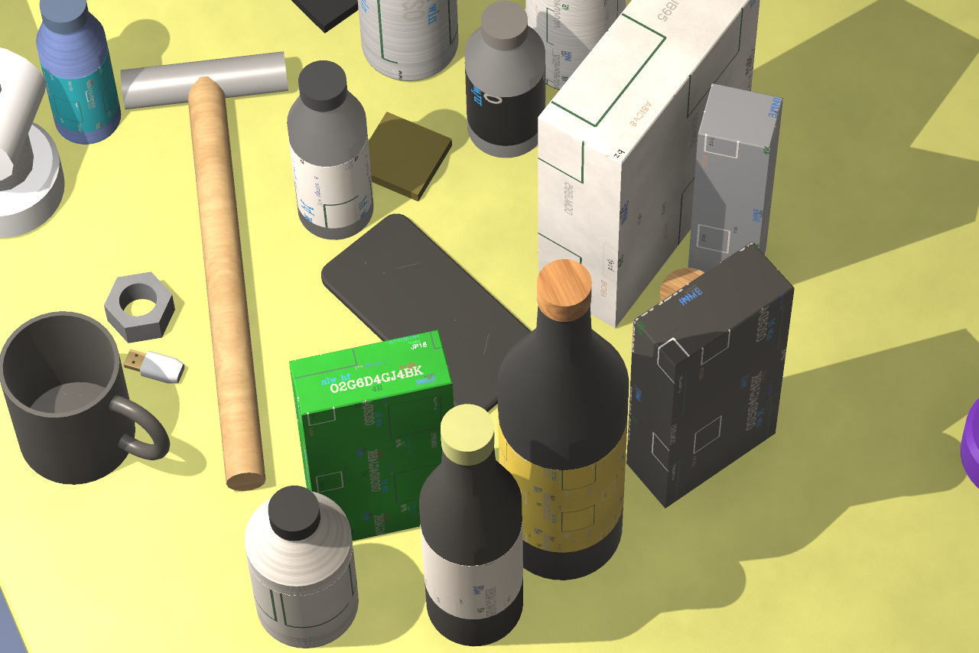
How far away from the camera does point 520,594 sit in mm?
2005

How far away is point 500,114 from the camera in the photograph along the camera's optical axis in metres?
2.151

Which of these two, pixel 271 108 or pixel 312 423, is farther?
pixel 271 108

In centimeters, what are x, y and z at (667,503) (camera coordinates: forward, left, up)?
(206.1, -11.1, -11.1)

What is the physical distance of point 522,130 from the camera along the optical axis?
217.1cm

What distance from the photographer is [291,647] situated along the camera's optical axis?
202.4cm

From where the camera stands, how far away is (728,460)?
2074 millimetres

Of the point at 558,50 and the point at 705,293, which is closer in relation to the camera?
the point at 705,293

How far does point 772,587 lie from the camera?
2039mm

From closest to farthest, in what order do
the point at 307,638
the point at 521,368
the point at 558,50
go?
the point at 521,368
the point at 307,638
the point at 558,50

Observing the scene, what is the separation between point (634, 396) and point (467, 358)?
15.6cm

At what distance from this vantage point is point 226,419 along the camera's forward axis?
2077 mm

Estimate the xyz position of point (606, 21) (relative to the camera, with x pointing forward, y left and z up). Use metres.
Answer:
(2.155, -0.076, 0.200)

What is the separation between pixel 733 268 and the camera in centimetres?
193.7

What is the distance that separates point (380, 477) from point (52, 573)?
22.3 centimetres

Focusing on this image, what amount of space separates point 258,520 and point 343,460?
0.062m

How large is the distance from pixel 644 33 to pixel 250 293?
1.078ft
